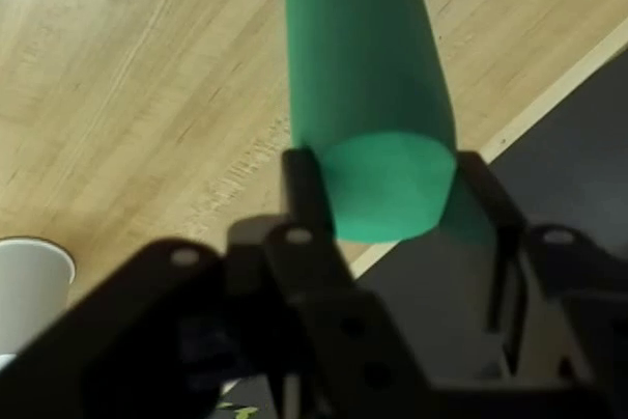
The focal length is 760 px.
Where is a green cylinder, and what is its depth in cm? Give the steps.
Location: (370, 101)
Opposite edges: (290, 104), (443, 75)
Span in pixels = √((443 - 290)² + (104 - 75)²) = 156 px
Physical span ≈ 3.7 cm
Distance from the camera = focal length × physical span / span in pixels = 760 × 3.7 / 156 = 18.0 cm
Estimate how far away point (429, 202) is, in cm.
16.7
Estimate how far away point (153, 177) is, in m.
0.537
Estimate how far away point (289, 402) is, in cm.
10.7
